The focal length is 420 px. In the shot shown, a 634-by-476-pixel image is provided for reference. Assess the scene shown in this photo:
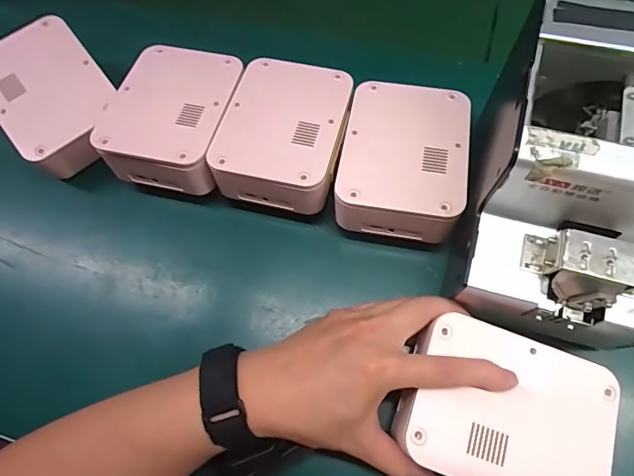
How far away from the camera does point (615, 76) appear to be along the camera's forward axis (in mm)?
256

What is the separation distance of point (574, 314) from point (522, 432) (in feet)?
0.27

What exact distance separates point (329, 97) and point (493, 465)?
0.968 ft

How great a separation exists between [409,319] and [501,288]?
2.46 inches

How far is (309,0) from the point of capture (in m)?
0.70

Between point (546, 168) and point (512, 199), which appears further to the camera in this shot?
point (512, 199)

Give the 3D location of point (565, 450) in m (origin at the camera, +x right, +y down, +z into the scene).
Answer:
(0.155, 0.132, 0.260)

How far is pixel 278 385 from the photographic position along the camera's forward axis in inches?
10.39

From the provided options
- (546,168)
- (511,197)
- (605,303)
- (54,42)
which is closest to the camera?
(546,168)

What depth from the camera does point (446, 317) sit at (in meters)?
0.28

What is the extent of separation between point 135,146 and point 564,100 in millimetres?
333

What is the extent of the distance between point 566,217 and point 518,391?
0.386 ft

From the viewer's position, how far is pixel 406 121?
1.135ft

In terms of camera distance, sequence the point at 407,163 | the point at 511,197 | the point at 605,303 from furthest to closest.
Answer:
the point at 407,163
the point at 511,197
the point at 605,303

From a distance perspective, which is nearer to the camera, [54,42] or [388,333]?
[388,333]

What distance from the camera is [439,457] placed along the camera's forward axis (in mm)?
253

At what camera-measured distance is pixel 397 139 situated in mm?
339

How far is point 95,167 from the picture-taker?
0.41m

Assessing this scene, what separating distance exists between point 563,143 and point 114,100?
0.34 metres

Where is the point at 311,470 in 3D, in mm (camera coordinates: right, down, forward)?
(-4, 169, 305)

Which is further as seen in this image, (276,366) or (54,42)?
(54,42)

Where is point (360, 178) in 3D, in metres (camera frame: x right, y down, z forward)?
(0.034, -0.046, 0.323)

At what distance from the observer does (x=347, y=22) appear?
2.304 feet
